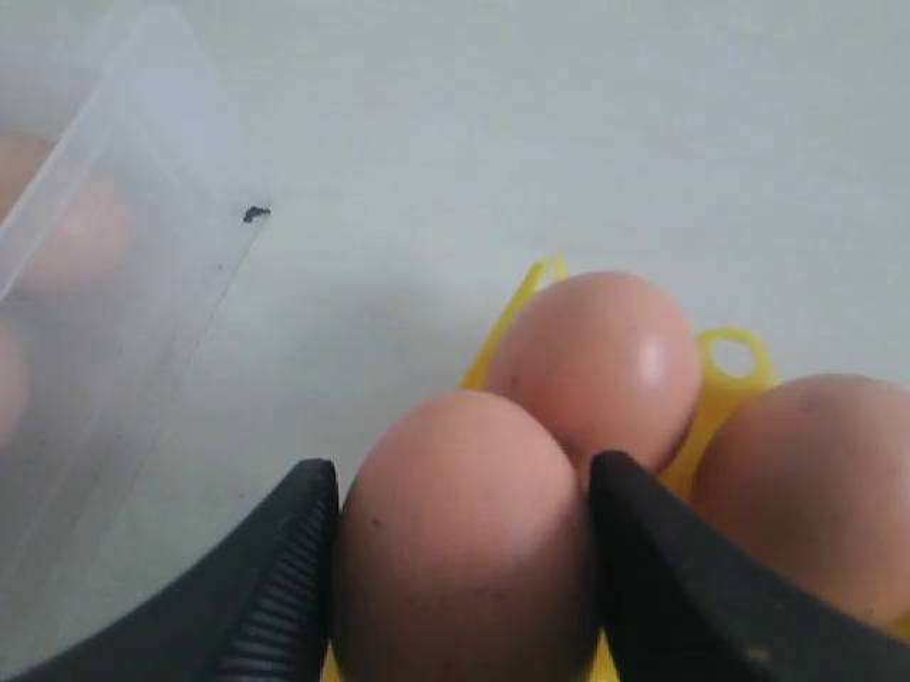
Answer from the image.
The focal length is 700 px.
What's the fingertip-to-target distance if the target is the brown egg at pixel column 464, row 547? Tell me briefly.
It's 0.029m.

